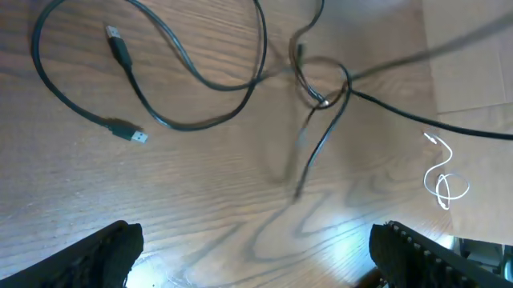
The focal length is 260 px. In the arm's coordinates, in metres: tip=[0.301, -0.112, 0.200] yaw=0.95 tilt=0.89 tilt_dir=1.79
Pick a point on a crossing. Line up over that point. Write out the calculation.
Crossing: at (322, 101)
Where the gripper would land: (122, 203)
Gap right in the image ≈ 0.314 m
Gap up in the image ≈ 0.171 m
Image right, in the arm's axes = (cos(yaw), sin(yaw)) = (cos(0.95), sin(0.95)) = (0.582, 0.813)
Image up, in the arm's axes = (-sin(yaw), cos(yaw)) = (-0.813, 0.582)
Move = gap right × image right + gap up × image up = 0.314 × (0.582, 0.813) + 0.171 × (-0.813, 0.582) = (0.044, 0.355) m
Target = tip + move = (0.301, -0.112) + (0.044, 0.355) = (0.345, 0.243) m
Distance to move = √(0.044² + 0.355²) = 0.358 m
Already lined up (within 0.02 m)? 0.358 ≥ 0.02, so no
